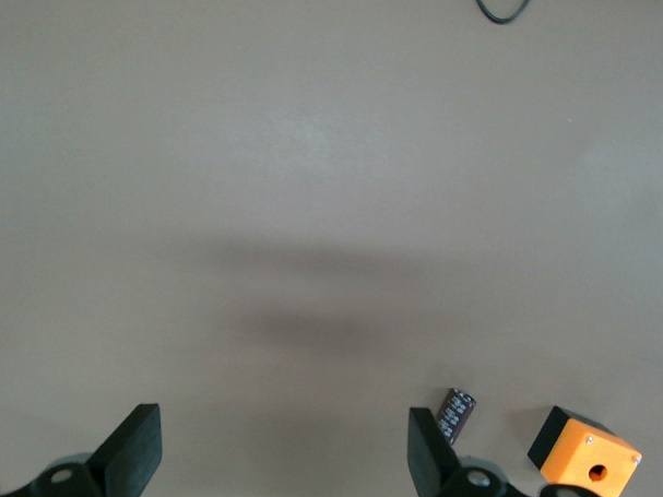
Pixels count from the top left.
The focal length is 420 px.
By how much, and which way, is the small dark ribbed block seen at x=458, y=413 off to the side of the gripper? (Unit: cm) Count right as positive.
+18.1
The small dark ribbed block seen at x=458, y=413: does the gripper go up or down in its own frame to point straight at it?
down
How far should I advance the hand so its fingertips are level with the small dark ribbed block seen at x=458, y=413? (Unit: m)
0.313
